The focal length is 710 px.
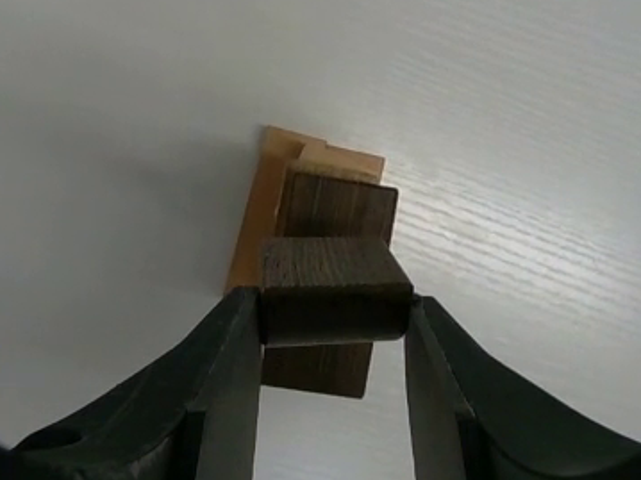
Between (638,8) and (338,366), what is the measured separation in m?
0.209

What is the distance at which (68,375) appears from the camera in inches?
11.54

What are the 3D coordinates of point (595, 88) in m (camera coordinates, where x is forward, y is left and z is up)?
(0.291, -0.117, 0.064)

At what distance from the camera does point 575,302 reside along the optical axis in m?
0.298

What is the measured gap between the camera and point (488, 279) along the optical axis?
29.6cm

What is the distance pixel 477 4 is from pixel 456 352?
218 mm

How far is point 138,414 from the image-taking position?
8.5 cm

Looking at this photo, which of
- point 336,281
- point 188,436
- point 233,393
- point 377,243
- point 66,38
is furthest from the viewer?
point 66,38

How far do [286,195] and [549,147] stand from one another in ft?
0.488

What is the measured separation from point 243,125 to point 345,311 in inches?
6.54

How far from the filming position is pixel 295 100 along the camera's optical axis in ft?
0.941

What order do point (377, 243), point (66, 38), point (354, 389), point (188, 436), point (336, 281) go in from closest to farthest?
point (188, 436) < point (336, 281) < point (377, 243) < point (354, 389) < point (66, 38)

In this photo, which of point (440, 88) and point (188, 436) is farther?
point (440, 88)

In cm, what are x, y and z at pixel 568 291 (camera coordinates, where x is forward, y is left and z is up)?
(29.8, -10.6, -2.2)

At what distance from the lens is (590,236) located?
296 millimetres

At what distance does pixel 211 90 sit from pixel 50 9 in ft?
0.234

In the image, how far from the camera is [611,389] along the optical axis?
0.991 ft

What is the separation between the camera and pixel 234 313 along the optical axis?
128mm

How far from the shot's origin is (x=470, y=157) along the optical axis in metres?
0.292

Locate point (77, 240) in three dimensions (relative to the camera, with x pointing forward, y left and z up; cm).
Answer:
(28.9, 9.9, 0.0)

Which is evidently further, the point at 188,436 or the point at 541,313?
the point at 541,313

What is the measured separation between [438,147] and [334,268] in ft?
0.516

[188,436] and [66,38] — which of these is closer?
[188,436]
